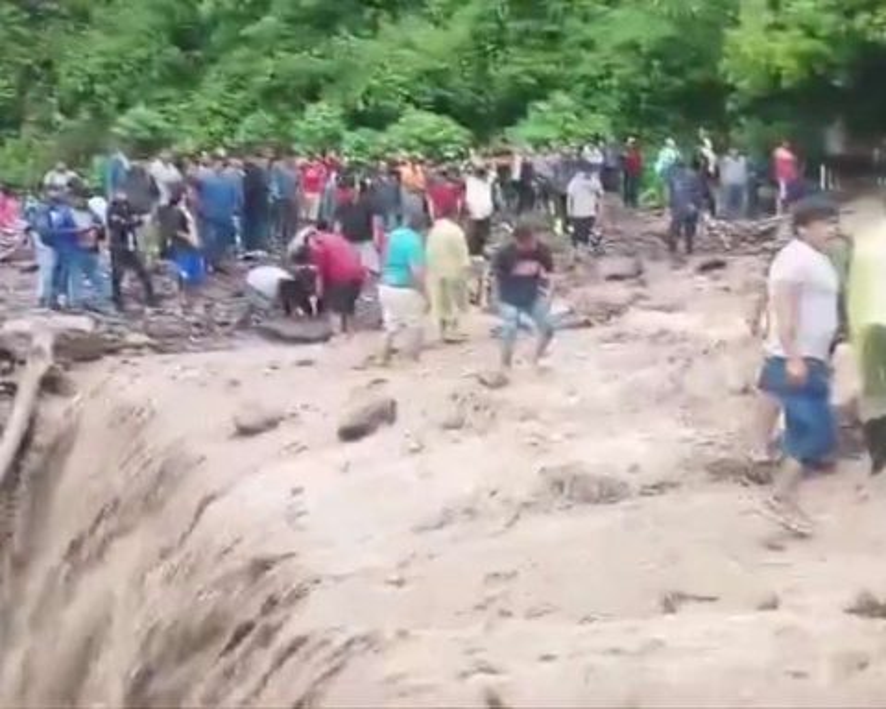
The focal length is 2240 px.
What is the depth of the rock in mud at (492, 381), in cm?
1534.4
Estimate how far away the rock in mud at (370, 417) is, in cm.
1414.1
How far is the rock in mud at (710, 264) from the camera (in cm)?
2264.1
